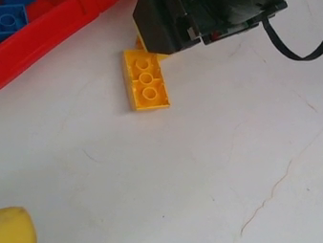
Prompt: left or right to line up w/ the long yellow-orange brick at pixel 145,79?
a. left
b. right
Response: a

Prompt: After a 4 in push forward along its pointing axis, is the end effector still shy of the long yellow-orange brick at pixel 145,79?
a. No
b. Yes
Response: b

